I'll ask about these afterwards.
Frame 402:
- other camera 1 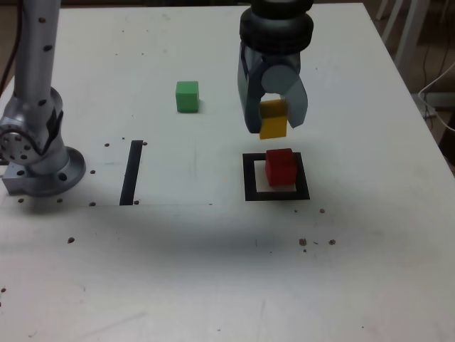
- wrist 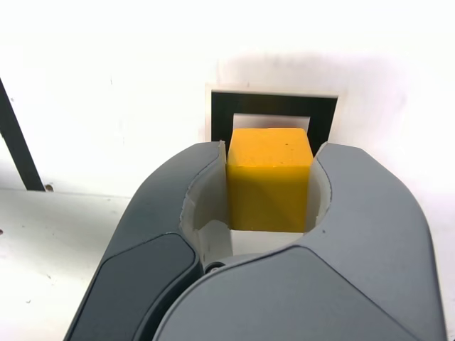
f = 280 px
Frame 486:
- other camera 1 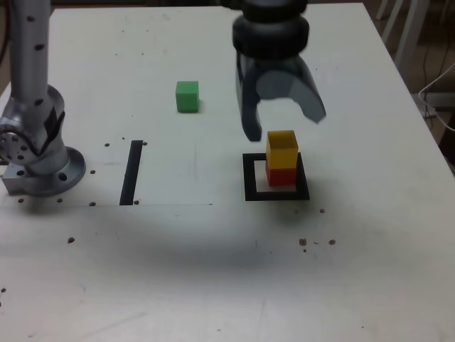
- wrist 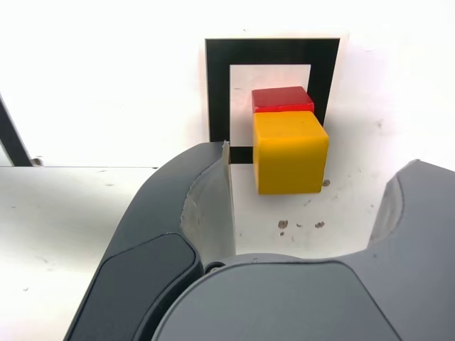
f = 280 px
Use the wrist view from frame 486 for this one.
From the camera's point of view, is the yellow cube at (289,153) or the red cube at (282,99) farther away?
The red cube.

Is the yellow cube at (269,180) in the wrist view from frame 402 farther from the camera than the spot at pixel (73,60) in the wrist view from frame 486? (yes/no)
No.

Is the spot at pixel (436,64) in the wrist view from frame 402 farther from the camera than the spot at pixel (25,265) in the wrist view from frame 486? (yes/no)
No.

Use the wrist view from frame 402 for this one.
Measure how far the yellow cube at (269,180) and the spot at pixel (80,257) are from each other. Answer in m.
~0.301 meters.

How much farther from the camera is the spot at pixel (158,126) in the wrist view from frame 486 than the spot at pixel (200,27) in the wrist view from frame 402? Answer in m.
0.044 meters.

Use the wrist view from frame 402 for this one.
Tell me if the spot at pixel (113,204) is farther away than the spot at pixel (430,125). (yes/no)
Yes.

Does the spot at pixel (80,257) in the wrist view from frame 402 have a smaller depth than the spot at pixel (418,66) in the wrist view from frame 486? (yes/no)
No.

